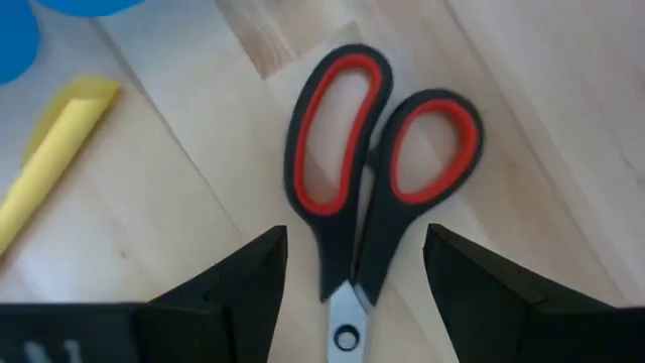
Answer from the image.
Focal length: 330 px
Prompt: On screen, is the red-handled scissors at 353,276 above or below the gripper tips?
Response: below

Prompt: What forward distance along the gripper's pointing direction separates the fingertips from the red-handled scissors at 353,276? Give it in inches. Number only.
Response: 0.6

